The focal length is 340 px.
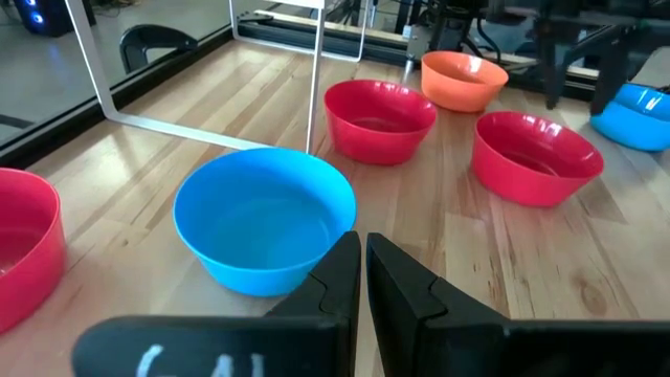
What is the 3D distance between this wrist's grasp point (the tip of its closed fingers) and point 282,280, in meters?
0.10

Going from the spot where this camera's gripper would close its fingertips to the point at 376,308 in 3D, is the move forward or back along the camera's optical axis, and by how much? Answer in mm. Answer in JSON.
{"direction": "back", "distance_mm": 21}

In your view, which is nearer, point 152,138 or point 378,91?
point 152,138

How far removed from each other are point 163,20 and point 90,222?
3.01 m

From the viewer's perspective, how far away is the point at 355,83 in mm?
387

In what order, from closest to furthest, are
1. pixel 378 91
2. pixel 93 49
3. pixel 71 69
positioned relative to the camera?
pixel 93 49 < pixel 378 91 < pixel 71 69

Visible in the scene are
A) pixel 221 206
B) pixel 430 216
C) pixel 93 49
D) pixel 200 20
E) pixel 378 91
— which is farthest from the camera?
pixel 200 20

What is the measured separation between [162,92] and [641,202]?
1.792ft

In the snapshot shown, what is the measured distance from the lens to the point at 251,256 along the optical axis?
0.24m

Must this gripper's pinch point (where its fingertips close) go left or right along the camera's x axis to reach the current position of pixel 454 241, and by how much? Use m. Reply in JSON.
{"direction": "right", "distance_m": 0.086}

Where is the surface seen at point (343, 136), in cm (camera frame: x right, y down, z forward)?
(0.6, -5.4, 32.4)

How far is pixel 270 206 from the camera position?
277 millimetres

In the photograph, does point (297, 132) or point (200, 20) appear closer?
point (297, 132)

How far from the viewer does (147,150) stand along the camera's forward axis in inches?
12.71

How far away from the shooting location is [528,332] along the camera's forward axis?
35 mm

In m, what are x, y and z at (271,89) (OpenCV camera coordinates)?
(-0.087, -0.138, 0.450)

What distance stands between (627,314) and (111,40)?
307.9 centimetres

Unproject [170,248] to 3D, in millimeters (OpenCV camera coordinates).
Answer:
(-119, 40, 241)

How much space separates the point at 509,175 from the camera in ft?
1.00

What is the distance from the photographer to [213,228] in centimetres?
25.1

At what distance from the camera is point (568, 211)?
32.3cm

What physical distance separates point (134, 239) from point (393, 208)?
20.4 centimetres

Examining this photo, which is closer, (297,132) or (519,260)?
(519,260)

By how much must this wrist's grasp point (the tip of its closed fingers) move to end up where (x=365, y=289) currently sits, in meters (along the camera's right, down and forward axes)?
(0.009, 0.047, 0.122)

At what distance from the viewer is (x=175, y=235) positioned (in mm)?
251

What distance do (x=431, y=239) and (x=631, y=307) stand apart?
0.15 m

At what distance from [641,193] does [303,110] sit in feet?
1.27
